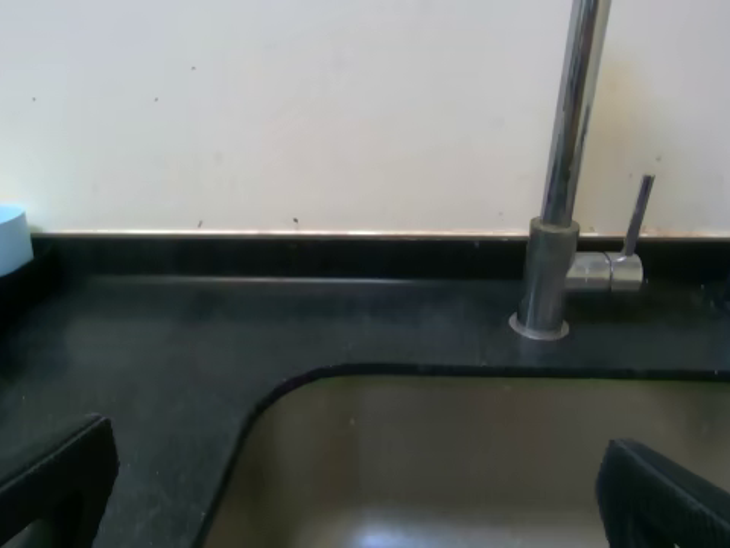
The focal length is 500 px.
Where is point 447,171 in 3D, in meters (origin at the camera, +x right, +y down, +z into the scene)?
(0.077, -0.096, 0.467)

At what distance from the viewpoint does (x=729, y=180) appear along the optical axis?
1.540ft

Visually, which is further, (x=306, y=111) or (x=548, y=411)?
(x=306, y=111)

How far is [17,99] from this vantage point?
46.5 cm

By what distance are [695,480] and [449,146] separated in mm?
407

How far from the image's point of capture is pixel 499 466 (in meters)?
0.40

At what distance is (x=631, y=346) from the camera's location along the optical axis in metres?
0.40

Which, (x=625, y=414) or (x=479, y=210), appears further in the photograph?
(x=479, y=210)

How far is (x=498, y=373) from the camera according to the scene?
0.37m

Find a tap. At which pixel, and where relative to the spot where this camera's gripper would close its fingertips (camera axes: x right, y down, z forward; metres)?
(564, 168), offset (0.144, -0.111, 0.260)

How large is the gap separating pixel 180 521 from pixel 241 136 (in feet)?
1.09

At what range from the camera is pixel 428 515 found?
0.40 metres

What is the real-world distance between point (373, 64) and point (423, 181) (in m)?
0.11

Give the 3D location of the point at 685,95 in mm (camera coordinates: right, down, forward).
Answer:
(282, -158, 442)

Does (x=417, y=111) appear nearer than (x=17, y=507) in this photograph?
No

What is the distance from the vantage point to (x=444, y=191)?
18.67 inches

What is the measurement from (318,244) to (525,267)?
0.20 meters

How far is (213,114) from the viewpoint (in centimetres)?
45.9
